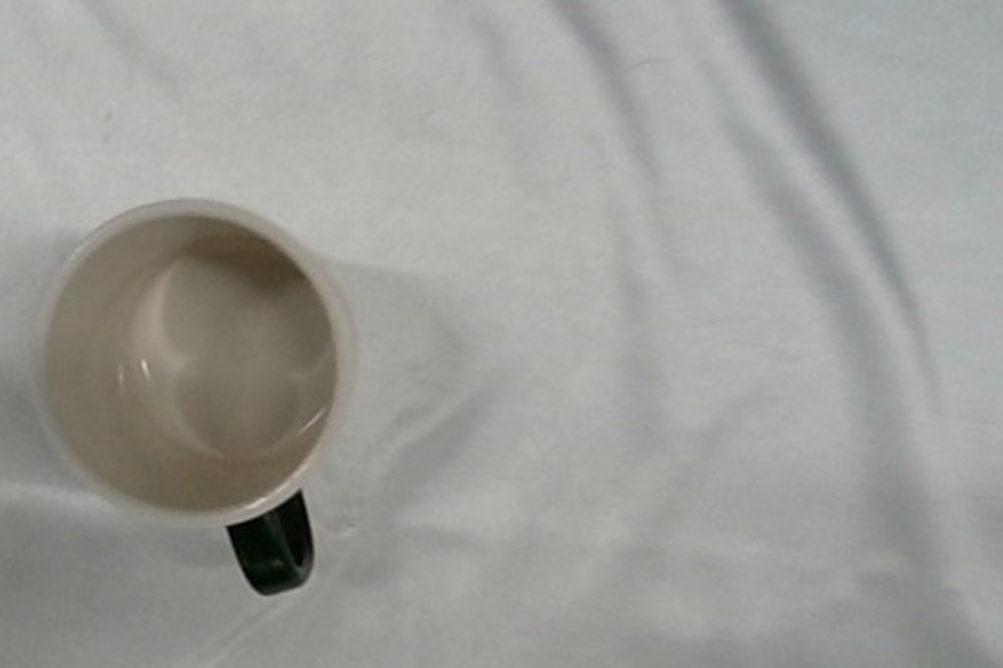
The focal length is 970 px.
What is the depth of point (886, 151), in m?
0.35
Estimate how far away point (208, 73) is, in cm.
35.4
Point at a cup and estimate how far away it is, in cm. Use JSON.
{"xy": [198, 351], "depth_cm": 35.9}
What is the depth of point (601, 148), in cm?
35.3
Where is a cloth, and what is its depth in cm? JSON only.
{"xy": [726, 128], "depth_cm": 35.1}
